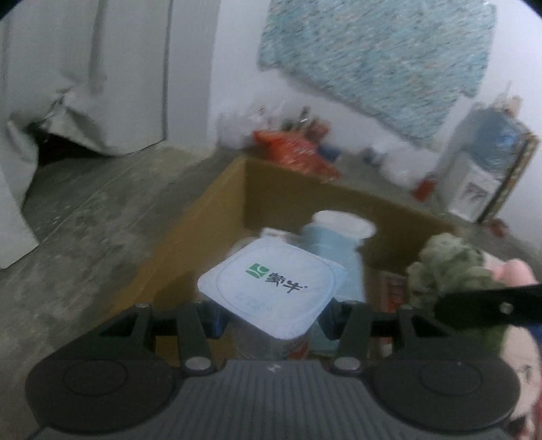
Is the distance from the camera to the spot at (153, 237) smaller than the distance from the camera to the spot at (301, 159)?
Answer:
yes
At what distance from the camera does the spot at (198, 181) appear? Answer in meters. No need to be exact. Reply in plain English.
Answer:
The camera sees the spot at (198, 181) at a depth of 1.1 m.
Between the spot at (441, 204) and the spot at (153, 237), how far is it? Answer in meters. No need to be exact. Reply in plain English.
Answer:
distance from the spot at (153, 237) to the spot at (441, 204) is roughly 1.6 m
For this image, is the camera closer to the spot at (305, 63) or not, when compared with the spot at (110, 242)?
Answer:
no
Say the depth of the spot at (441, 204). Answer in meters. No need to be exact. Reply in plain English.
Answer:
From the lens, the spot at (441, 204) is about 1.4 m away.
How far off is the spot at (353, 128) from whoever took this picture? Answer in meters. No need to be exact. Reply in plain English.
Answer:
In camera coordinates, the spot at (353, 128) has a depth of 1.5 m.
